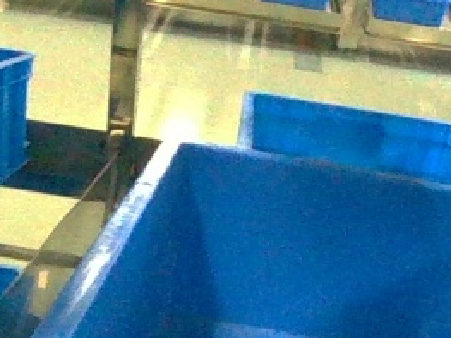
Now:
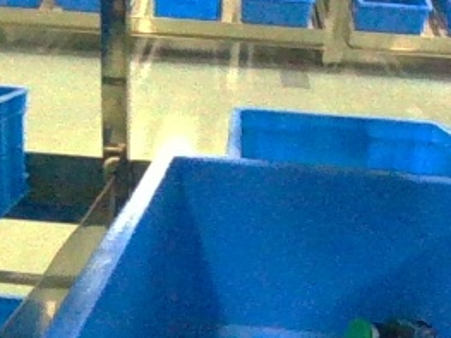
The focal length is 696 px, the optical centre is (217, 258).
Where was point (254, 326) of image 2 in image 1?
[252, 326]
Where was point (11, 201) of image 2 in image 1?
[8, 170]
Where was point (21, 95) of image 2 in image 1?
[27, 60]
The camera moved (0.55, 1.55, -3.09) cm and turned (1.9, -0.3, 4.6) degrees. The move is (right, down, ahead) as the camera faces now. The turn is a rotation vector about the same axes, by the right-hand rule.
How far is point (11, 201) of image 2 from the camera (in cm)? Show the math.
Same point in image 1: (8, 170)
Lens distortion: small
Corrected for the turn = (8, 170) rotated by (-1.9, 0.3, -4.6) degrees = (7, 210)
Disparity in y = 210 - 201 = 9 px, too small to triangulate
Depth: about 102.9 cm
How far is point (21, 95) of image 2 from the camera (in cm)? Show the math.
Same point in image 1: (27, 60)
Lens distortion: small
Corrected for the turn = (27, 60) rotated by (-1.9, 0.3, -4.6) degrees = (18, 100)
Disparity in y = 100 - 95 = 5 px, too small to triangulate
Depth: about 104.1 cm
